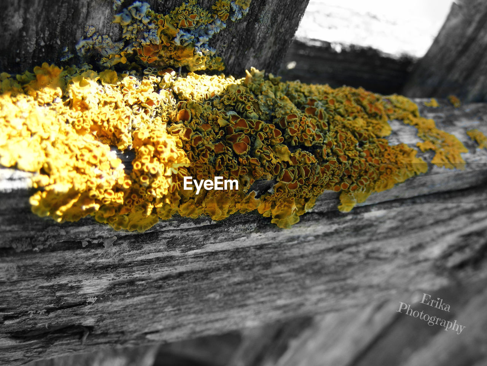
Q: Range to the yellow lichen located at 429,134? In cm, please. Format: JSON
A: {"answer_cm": 15.4}
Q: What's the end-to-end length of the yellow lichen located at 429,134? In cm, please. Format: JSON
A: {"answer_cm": 3.3}
